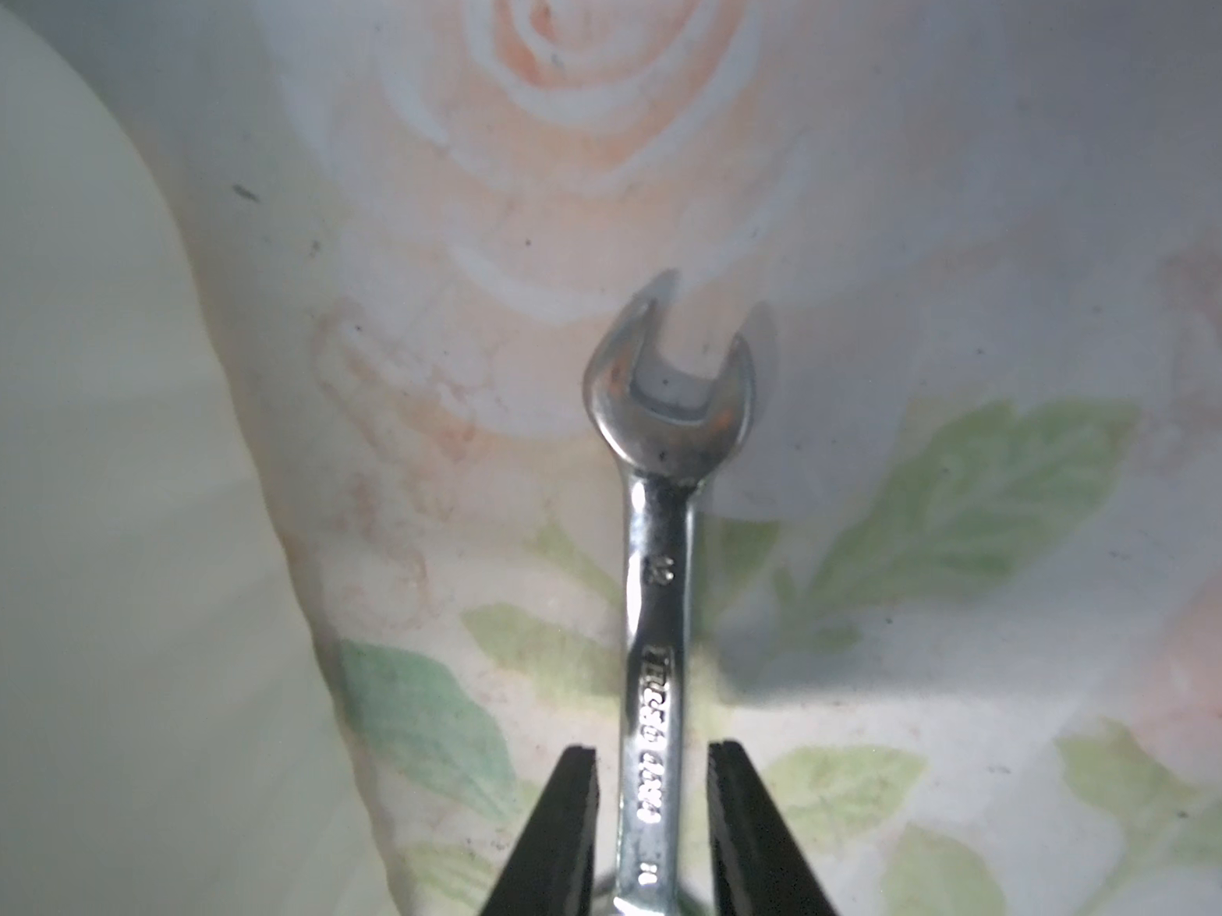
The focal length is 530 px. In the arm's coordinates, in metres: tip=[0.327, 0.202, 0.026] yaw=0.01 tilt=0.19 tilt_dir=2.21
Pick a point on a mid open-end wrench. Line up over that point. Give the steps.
Mid open-end wrench: at (670, 443)
Where the gripper would land: (644, 717)
Offset right in the image ≈ 0.004 m
Offset up in the image ≈ 0.053 m
Image right, in the arm's axes = (cos(yaw), sin(yaw)) = (cos(0.01), sin(0.01)) = (1.000, 0.010)
Image up, in the arm's axes = (-sin(yaw), cos(yaw)) = (-0.010, 1.000)
Move = offset right × image right + offset up × image up = 0.004 × (1.000, 0.010) + 0.053 × (-0.010, 1.000) = (0.003, 0.053) m
New position = tip + move = (0.327, 0.202) + (0.003, 0.053) = (0.330, 0.255) m
Length of the move = √(0.003² + 0.053²) = 0.053 m
Lined up before moving (within 0.02 m)? 0.053 ≥ 0.02, so no
